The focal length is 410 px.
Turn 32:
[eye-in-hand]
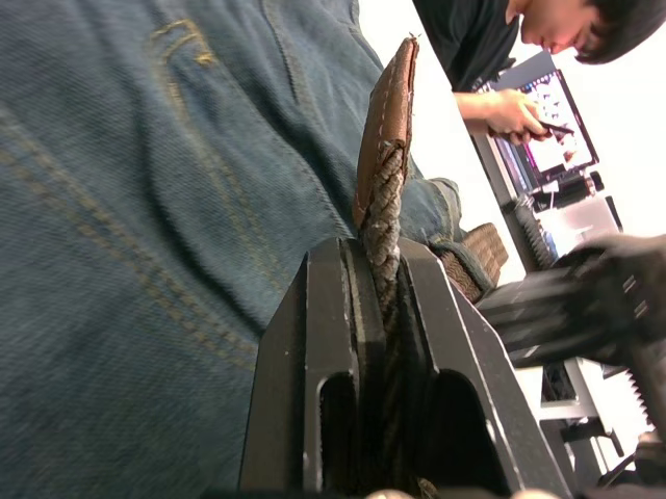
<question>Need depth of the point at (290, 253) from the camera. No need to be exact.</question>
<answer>~155 mm</answer>
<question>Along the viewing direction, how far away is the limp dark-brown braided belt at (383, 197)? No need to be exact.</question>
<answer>~73 mm</answer>
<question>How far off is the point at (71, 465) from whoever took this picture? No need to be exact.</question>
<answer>~86 mm</answer>
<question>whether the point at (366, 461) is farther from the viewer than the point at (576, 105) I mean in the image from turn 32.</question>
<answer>no</answer>
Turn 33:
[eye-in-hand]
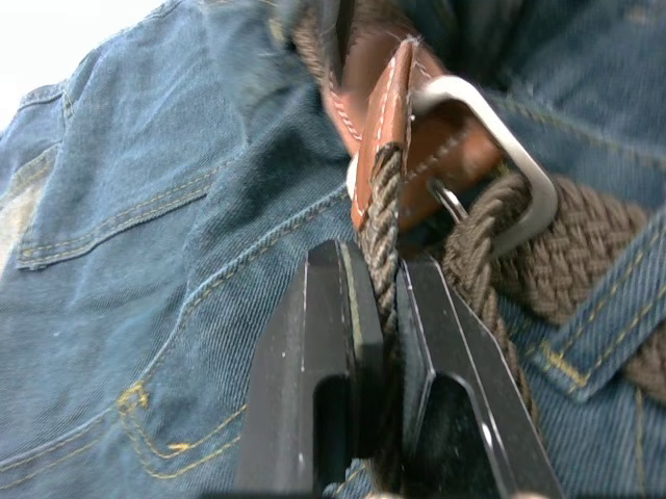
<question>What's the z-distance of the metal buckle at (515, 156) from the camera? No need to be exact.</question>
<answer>~87 mm</answer>
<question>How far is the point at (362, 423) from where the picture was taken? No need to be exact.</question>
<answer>~64 mm</answer>
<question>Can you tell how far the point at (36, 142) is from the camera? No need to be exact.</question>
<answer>~261 mm</answer>
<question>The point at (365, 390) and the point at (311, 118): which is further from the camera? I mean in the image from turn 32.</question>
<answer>the point at (311, 118)</answer>
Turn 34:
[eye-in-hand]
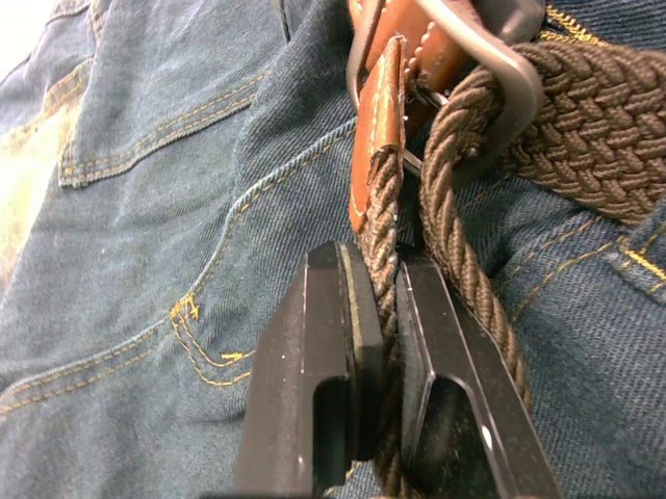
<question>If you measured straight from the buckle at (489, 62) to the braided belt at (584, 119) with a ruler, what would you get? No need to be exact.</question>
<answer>~29 mm</answer>
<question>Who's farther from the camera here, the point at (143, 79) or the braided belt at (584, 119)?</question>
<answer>the point at (143, 79)</answer>
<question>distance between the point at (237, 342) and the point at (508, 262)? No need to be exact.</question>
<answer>~83 mm</answer>
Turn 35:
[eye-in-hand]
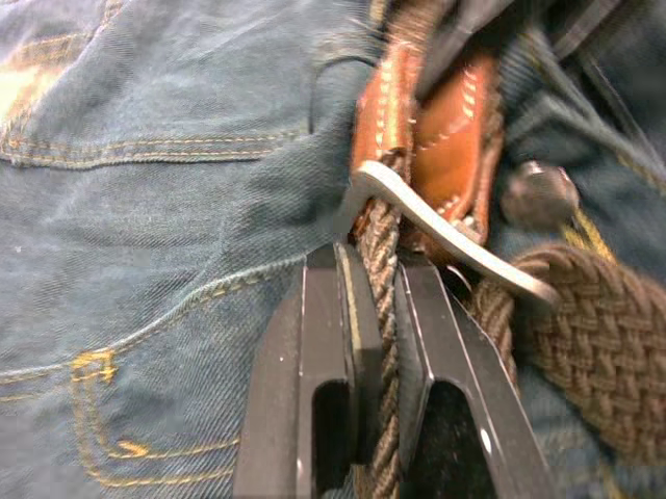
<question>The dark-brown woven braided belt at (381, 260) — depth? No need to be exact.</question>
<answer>~75 mm</answer>
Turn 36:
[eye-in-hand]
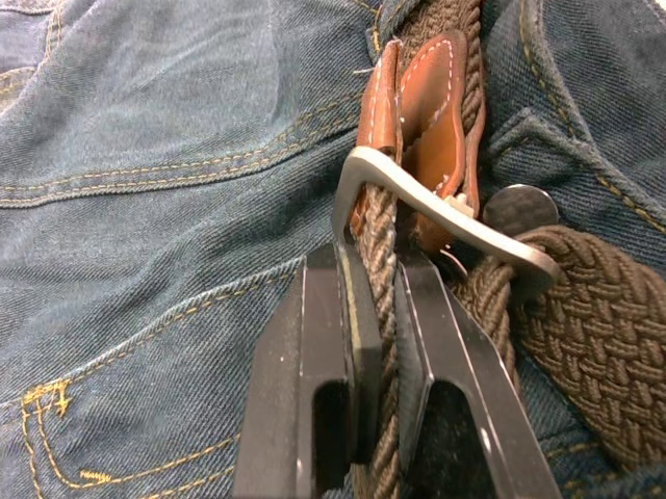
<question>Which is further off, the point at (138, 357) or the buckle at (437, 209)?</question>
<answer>the point at (138, 357)</answer>
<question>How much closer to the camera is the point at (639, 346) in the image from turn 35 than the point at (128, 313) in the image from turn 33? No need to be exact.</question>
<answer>104 mm</answer>
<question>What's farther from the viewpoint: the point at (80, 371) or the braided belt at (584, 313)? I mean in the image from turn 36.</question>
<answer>the point at (80, 371)</answer>
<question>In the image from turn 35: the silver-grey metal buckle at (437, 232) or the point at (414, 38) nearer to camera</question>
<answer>the silver-grey metal buckle at (437, 232)</answer>
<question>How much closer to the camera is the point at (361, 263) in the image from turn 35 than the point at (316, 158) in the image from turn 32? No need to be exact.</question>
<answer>118 mm</answer>
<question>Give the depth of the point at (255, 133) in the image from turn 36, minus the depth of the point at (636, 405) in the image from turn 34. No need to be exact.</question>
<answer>66 mm</answer>
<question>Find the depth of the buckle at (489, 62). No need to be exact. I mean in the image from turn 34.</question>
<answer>~71 mm</answer>
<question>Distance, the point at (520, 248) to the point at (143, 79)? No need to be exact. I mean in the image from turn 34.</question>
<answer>~197 mm</answer>
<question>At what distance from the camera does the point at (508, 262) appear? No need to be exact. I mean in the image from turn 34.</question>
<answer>~97 mm</answer>
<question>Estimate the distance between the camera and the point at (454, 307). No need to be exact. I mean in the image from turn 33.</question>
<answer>~67 mm</answer>
